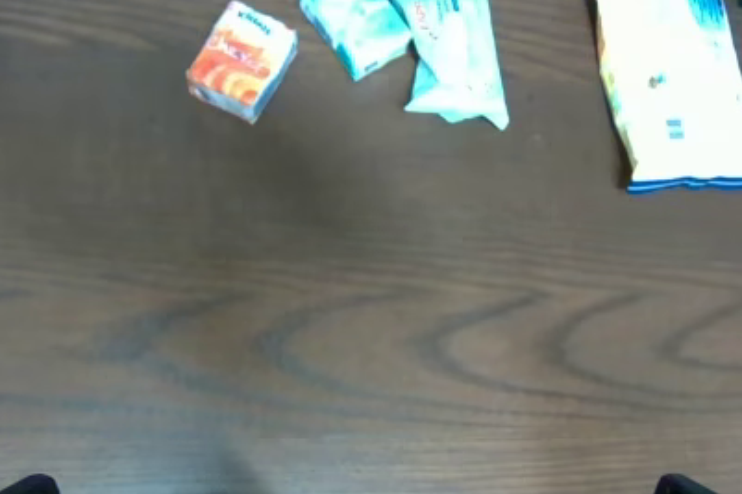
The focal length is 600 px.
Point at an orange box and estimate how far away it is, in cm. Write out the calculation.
Position in the image: (247, 54)
Endpoints: (216, 106), (269, 17)
Size in pixels = sqrt((269 - 216)^2 + (106 - 17)^2) = 104 px
Physical size: about 7.6 cm
Distance from the camera = focal length * physical size / size in pixels = 600 * 7.6 / 104 = 43.8 cm
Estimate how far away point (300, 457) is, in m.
0.40
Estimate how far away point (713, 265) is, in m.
0.48
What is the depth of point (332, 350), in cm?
41.4
